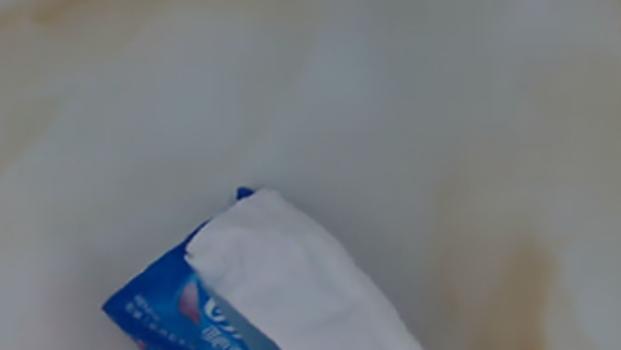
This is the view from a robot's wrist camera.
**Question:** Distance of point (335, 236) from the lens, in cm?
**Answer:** 49 cm

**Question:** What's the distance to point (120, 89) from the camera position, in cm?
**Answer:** 51 cm

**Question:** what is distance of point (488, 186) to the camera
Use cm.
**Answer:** 49 cm

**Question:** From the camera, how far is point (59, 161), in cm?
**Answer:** 51 cm

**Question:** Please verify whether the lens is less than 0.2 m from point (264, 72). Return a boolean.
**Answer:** false

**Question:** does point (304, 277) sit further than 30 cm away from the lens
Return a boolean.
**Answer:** true

